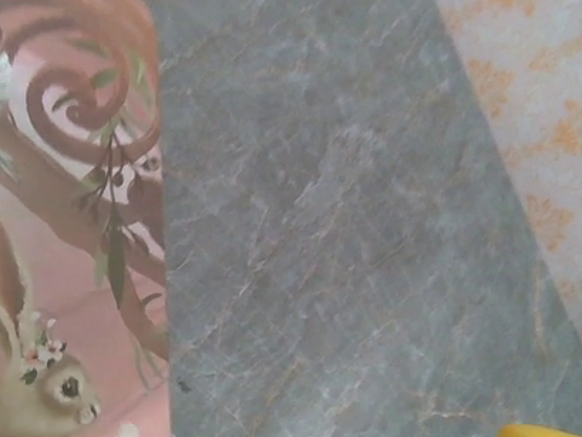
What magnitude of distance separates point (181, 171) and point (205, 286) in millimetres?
57

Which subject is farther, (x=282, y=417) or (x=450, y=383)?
(x=450, y=383)

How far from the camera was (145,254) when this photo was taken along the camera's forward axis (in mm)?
152

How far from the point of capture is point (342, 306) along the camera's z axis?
1.046 feet

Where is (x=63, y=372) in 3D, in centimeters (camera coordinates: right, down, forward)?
(-5.5, 3.7, 12.9)

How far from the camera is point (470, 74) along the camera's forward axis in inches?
22.45

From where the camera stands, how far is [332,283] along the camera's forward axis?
1.045 feet

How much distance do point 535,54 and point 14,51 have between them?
1.619 ft

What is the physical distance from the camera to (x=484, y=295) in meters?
0.418

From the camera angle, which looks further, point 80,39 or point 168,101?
point 168,101

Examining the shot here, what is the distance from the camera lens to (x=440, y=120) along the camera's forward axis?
0.440 m

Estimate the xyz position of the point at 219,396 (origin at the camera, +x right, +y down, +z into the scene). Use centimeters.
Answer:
(-3.3, 8.2, 25.2)

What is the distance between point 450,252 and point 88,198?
1.008 ft

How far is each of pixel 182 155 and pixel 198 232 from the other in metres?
0.039

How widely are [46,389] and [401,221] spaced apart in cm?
28.5

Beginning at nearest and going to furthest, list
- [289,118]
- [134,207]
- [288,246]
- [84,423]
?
[84,423], [134,207], [288,246], [289,118]

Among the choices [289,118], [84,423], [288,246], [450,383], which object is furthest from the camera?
[450,383]

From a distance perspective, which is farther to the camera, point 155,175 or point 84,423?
point 155,175

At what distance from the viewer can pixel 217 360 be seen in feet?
0.839

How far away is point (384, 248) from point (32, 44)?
25.6cm

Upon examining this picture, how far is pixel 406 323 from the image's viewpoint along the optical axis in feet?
1.156

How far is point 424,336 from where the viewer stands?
14.20 inches

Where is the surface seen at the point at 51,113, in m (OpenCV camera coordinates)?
(-0.064, -0.028, 0.144)
